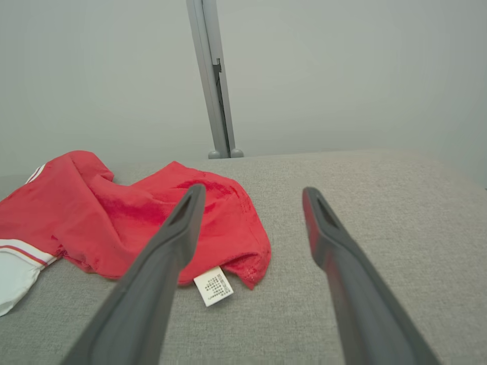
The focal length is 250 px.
the white label physical width	1.0 in
